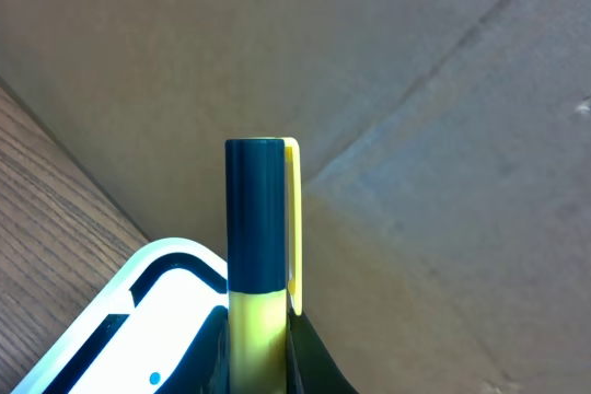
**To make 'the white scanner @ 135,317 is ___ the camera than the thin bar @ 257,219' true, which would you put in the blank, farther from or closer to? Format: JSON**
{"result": "farther from"}

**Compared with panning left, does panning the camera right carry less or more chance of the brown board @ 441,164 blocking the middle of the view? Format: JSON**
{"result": "more"}

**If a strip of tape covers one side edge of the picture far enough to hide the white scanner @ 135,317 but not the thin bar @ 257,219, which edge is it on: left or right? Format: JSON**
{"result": "left"}

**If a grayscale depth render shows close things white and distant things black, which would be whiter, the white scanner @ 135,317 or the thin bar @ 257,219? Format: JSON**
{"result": "the thin bar"}

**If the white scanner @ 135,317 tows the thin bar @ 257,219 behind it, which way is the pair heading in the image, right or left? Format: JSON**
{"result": "left"}

